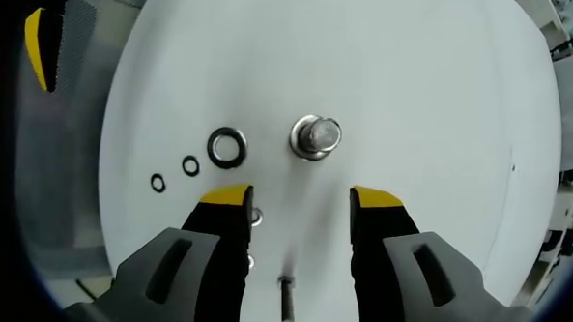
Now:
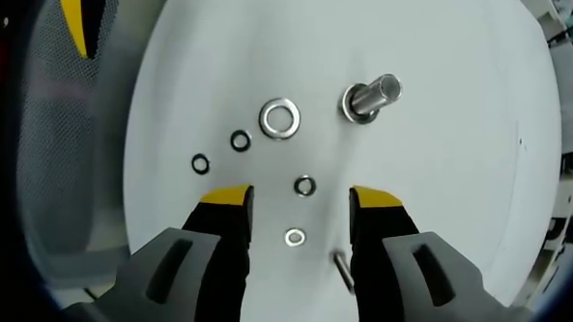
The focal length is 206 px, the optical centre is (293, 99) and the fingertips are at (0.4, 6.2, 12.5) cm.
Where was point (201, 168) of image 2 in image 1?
[158, 187]
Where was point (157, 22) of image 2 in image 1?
[128, 38]
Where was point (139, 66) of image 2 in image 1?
[111, 81]
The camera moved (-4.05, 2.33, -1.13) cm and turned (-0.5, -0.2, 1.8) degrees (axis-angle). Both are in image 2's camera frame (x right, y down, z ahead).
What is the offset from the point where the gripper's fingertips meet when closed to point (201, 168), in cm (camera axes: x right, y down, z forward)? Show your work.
Same point in image 1: (158, 187)
Lens distortion: too large to triangulate
Depth by eye: about 16.3 cm
Right of the camera: about -8.2 cm
Down from the camera: about 6.1 cm
Offset = (right, down, depth) - fingertips = (-8.2, 6.1, 16.3) - (0.4, 6.2, 12.5) = (-8.6, -0.1, 3.8) cm
Is that point where the fingertips would close? no
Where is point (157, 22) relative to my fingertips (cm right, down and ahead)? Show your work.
Same point in image 1: (128, 38)
Lens distortion: too large to triangulate
Depth by eye: about 19.3 cm
Right of the camera: about -16.2 cm
Down from the camera: about -9.2 cm
Offset = (right, down, depth) - fingertips = (-16.2, -9.2, 19.3) - (0.4, 6.2, 12.5) = (-16.6, -15.4, 6.8) cm
Is that point where the fingertips would close? no
